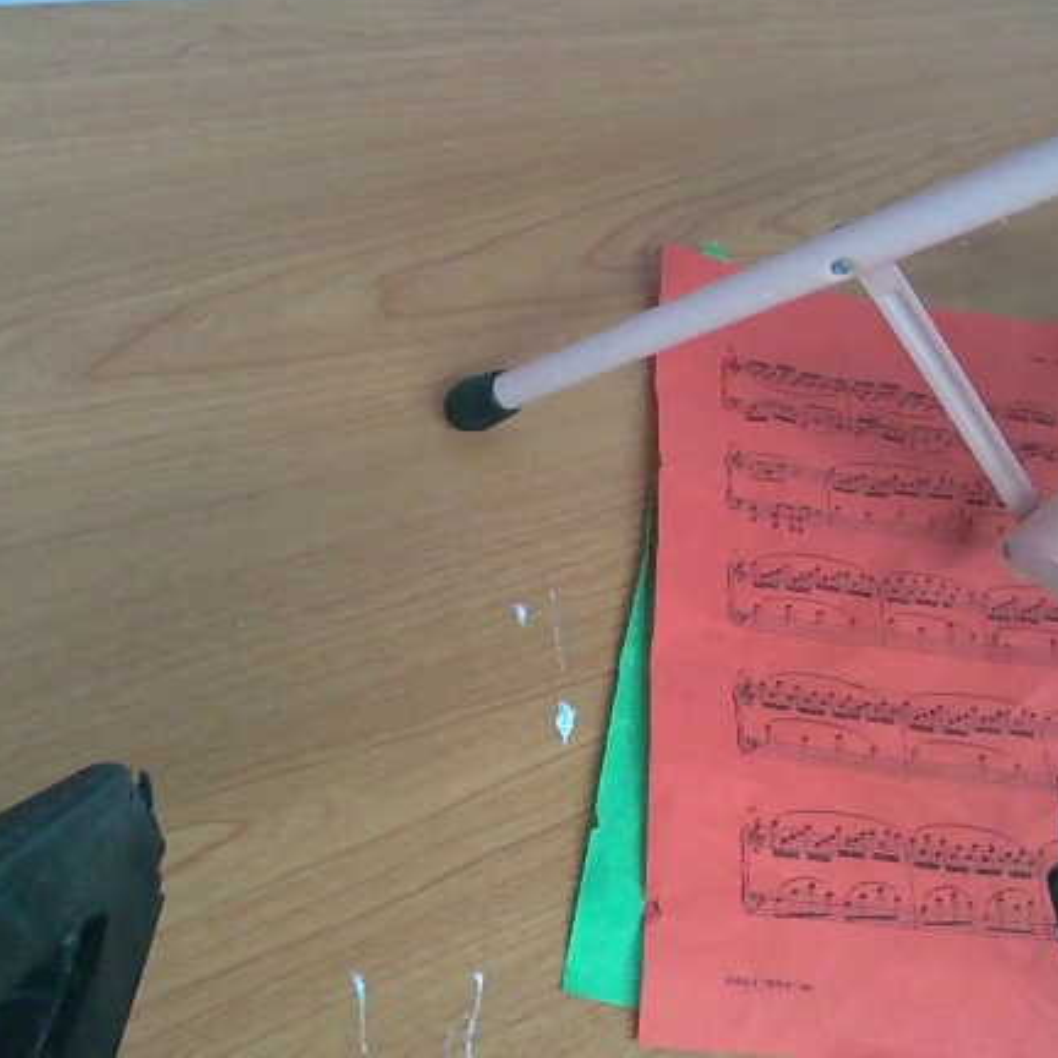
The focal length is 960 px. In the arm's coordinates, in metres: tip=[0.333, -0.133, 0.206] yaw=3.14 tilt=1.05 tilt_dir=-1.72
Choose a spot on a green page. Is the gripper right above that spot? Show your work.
Green page: at (608, 922)
Spot straight below the gripper: (434, 1008)
Error right in the image ≈ 0.048 m
Error up in the image ≈ 0.023 m
Image right, in the arm's axes = (cos(yaw), sin(yaw)) = (cos(3.14), sin(3.14)) = (-1.000, 0.002)
Image up, in the arm's axes = (-sin(yaw), cos(yaw)) = (-0.002, -1.000)
Move = error right × image right + error up × image up = 0.048 × (-1.000, 0.002) + 0.023 × (-0.002, -1.000) = (-0.048, -0.023) m
Target = tip + move = (0.333, -0.133) + (-0.048, -0.023) = (0.285, -0.156) m
Distance to move = √((-0.048)² + (-0.023)²) = 0.053 m
Lined up (within 0.02 m)? 0.053 ≥ 0.02, so no
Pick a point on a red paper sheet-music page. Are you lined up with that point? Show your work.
Red paper sheet-music page: at (880, 713)
Spot straight below the gripper: (434, 1008)
Error right in the image ≈ 0.143 m
Error up in the image ≈ 0.091 m
Image right, in the arm's axes = (cos(yaw), sin(yaw)) = (cos(3.14), sin(3.14)) = (-1.000, 0.002)
Image up, in the arm's axes = (-sin(yaw), cos(yaw)) = (-0.002, -1.000)
Move = error right × image right + error up × image up = 0.143 × (-1.000, 0.002) + 0.091 × (-0.002, -1.000) = (-0.143, -0.091) m
Target = tip + move = (0.333, -0.133) + (-0.143, -0.091) = (0.190, -0.224) m
Distance to move = √((-0.143)² + (-0.091)²) = 0.169 m
Lined up (within 0.02 m)? 0.169 ≥ 0.02, so no
